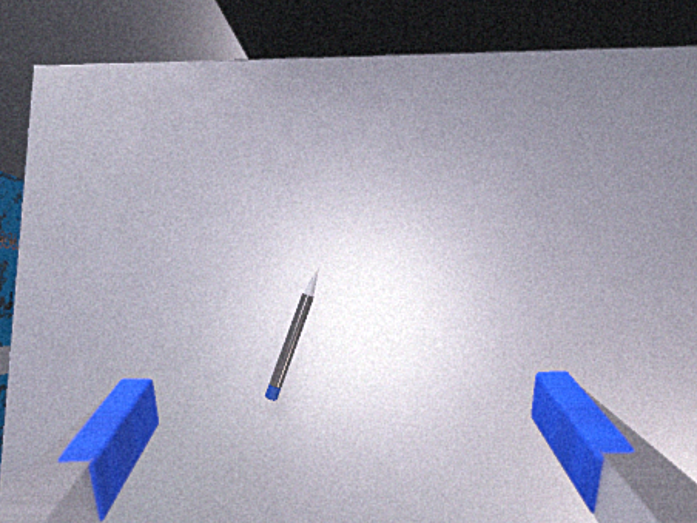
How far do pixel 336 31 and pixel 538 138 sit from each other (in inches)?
25.60

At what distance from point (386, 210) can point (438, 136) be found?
0.063m

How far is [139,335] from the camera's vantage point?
351mm

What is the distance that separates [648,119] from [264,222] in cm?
27.0

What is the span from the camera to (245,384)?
341 millimetres

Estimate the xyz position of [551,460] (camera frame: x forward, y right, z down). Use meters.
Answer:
(0.320, 0.130, 0.128)

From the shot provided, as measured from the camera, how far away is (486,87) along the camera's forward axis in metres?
0.349

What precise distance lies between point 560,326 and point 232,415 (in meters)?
0.229

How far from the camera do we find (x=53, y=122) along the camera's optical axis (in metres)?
0.374

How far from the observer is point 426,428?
0.329 metres

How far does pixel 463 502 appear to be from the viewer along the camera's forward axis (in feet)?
1.056

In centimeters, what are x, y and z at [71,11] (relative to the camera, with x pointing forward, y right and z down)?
(105.5, -59.3, -53.5)

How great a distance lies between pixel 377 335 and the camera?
33.7 centimetres

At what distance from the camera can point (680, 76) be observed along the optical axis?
1.110 feet

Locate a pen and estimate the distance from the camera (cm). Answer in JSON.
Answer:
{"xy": [292, 340], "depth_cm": 33.3}
